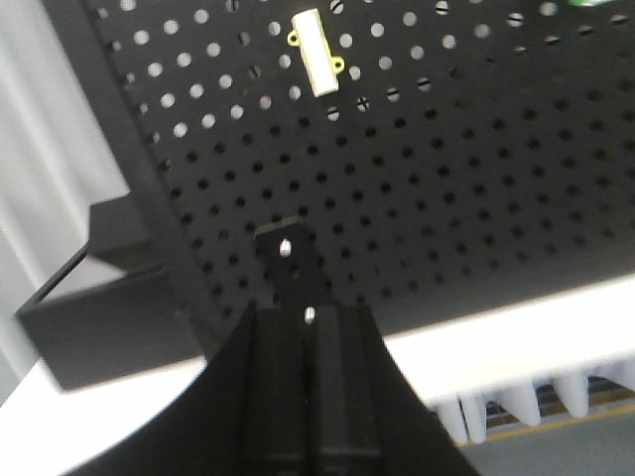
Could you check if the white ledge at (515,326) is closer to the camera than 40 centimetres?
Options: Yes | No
Yes

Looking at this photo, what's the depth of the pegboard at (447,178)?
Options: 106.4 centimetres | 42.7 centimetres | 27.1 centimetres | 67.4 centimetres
27.1 centimetres

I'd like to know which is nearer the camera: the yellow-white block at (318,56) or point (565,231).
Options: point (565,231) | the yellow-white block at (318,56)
the yellow-white block at (318,56)

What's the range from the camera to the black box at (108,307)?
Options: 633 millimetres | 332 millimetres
332 millimetres

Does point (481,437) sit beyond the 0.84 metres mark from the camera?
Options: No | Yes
Yes

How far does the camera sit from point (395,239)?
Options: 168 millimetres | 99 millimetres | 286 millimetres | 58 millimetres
286 millimetres

